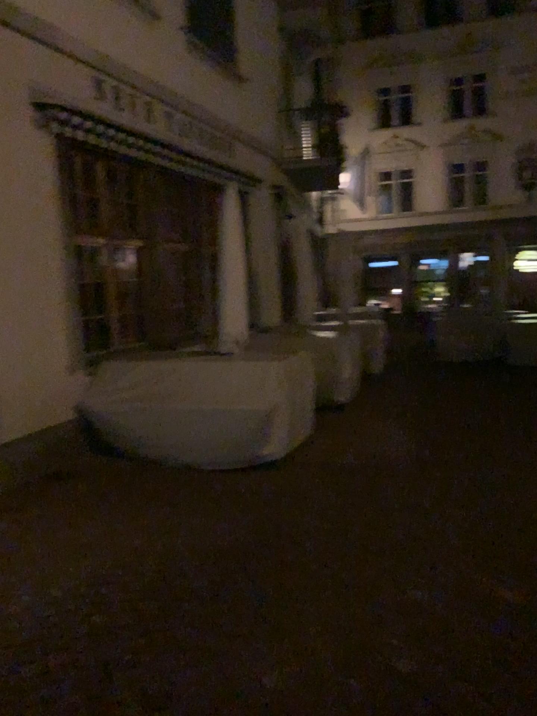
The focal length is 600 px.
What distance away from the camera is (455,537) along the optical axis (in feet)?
12.4

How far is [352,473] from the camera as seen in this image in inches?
194

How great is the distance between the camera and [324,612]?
2.88 metres

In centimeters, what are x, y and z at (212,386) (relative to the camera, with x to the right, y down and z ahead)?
(-45, 30, 496)

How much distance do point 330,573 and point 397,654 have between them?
2.35ft

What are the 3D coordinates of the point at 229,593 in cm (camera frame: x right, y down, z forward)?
(-19, 122, 303)

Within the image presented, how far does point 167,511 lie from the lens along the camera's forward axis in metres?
4.07

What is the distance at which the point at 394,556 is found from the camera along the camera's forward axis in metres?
3.48

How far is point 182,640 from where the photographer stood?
263cm

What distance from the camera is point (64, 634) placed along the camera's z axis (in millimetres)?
2670

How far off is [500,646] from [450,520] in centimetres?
137

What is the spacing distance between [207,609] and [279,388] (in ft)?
7.18

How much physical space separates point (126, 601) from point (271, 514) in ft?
4.36

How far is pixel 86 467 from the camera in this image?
498 centimetres

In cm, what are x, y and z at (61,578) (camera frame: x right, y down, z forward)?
(-108, 121, 316)

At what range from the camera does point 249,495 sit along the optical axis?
4418mm
